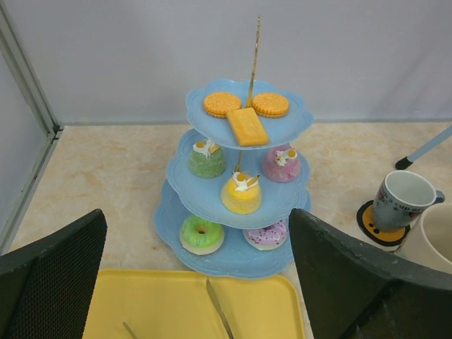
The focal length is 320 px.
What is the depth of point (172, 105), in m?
0.711
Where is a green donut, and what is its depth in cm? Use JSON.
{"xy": [201, 233], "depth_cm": 48.6}
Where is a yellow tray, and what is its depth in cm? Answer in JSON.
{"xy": [154, 299], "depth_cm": 44.6}
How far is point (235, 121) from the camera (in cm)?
36.6
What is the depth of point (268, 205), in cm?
43.0
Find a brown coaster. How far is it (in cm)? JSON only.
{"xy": [387, 238], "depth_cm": 49.8}
